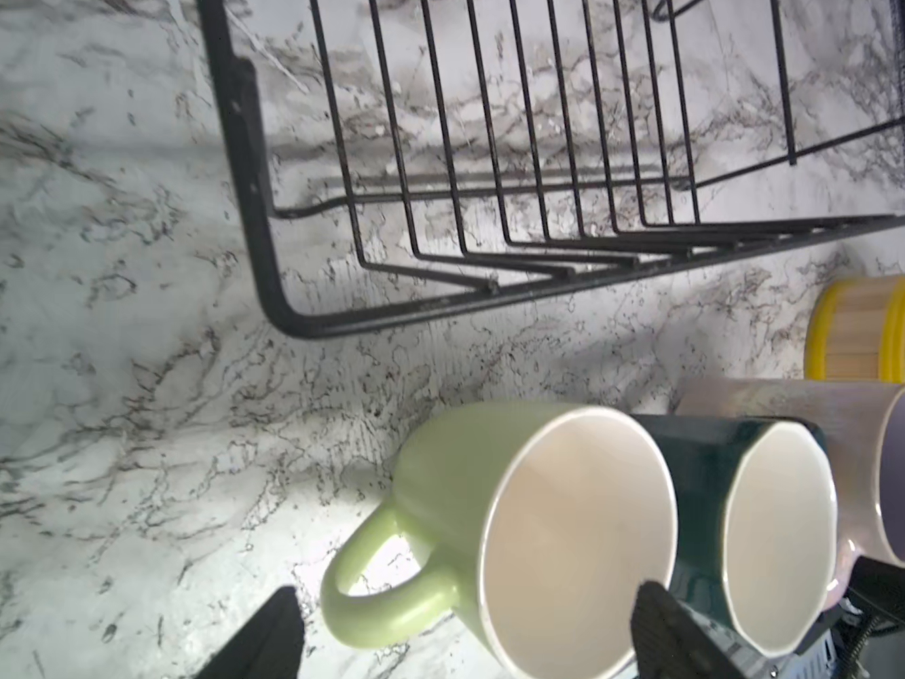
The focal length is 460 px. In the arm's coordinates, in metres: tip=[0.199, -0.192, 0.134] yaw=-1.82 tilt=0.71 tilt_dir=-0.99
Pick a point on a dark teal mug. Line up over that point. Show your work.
Dark teal mug: at (787, 508)
Spot straight below the gripper: (321, 480)
Offset right in the image ≈ 0.184 m
Offset up in the image ≈ -0.014 m
Image right, in the arm's axes = (cos(yaw), sin(yaw)) = (cos(-1.82), sin(-1.82)) = (-0.247, -0.969)
Image up, in the arm's axes = (-sin(yaw), cos(yaw)) = (0.969, -0.247)
Move = offset right × image right + offset up × image up = 0.184 × (-0.247, -0.969) + (-0.014) × (0.969, -0.247) = (-0.059, -0.175) m
New position = tip + move = (0.199, -0.192) + (-0.059, -0.175) = (0.140, -0.367) m
Distance to move = √((-0.059)² + (-0.175)²) = 0.185 m
Lined up before moving (within 0.02 m)? 0.185 ≥ 0.02, so no
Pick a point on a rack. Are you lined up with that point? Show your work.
Rack: at (542, 206)
Spot straight below the gripper: (321, 480)
Offset right in the image ≈ 0.120 m
Offset up in the image ≈ 0.131 m
Image right, in the arm's axes = (cos(yaw), sin(yaw)) = (cos(-1.82), sin(-1.82)) = (-0.247, -0.969)
Image up, in the arm's axes = (-sin(yaw), cos(yaw)) = (0.969, -0.247)
Move = offset right × image right + offset up × image up = 0.120 × (-0.247, -0.969) + 0.131 × (0.969, -0.247) = (0.097, -0.149) m
New position = tip + move = (0.199, -0.192) + (0.097, -0.149) = (0.296, -0.341) m
Distance to move = √(0.097² + (-0.149)²) = 0.178 m
Lined up (within 0.02 m)? 0.178 ≥ 0.02, so no
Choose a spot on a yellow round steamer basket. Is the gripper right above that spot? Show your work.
Yellow round steamer basket: at (859, 328)
Spot straight below the gripper: (321, 480)
Offset right in the image ≈ 0.421 m
Offset up in the image ≈ 0.073 m
Image right, in the arm's axes = (cos(yaw), sin(yaw)) = (cos(-1.82), sin(-1.82)) = (-0.247, -0.969)
Image up, in the arm's axes = (-sin(yaw), cos(yaw)) = (0.969, -0.247)
Move = offset right × image right + offset up × image up = 0.421 × (-0.247, -0.969) + 0.073 × (0.969, -0.247) = (-0.033, -0.426) m
New position = tip + move = (0.199, -0.192) + (-0.033, -0.426) = (0.166, -0.618) m
Distance to move = √((-0.033)² + (-0.426)²) = 0.427 m
Lined up (within 0.02 m)? 0.427 ≥ 0.02, so no
